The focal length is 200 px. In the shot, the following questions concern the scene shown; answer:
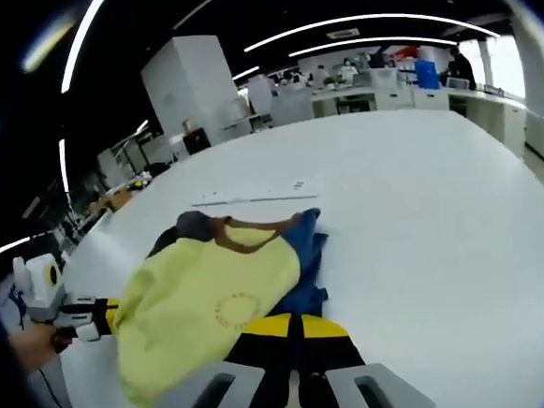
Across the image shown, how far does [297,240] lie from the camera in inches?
6.95

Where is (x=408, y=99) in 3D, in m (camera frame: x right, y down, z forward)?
(1.267, -1.060, 1.389)

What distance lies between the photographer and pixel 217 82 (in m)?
2.609

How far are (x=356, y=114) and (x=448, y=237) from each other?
0.677 meters

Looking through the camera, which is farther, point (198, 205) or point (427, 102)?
point (427, 102)

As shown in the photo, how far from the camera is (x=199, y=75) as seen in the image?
7.565 feet

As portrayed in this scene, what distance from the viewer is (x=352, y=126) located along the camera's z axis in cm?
53.5

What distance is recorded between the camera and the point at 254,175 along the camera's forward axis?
43.7 cm

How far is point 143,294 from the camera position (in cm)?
15.6

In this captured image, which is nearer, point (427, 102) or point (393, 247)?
point (393, 247)

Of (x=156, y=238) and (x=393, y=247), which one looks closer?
(x=393, y=247)

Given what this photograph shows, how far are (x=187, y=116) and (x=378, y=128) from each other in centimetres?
276.5

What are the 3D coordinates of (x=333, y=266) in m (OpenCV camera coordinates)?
(0.056, 0.057, 0.170)

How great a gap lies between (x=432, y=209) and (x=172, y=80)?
10.466ft

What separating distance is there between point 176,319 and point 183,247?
4.28 inches

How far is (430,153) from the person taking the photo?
0.275 metres

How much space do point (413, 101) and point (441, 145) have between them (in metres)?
1.720

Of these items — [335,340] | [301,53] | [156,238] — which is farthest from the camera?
[301,53]

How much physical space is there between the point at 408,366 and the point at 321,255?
0.427 ft

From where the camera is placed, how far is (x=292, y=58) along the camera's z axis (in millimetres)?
5237

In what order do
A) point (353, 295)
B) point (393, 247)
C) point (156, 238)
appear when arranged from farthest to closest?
point (156, 238) > point (393, 247) > point (353, 295)

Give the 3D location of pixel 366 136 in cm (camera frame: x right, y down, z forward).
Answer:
(22.8, -17.4, 43.3)

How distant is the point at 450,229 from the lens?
0.141 m
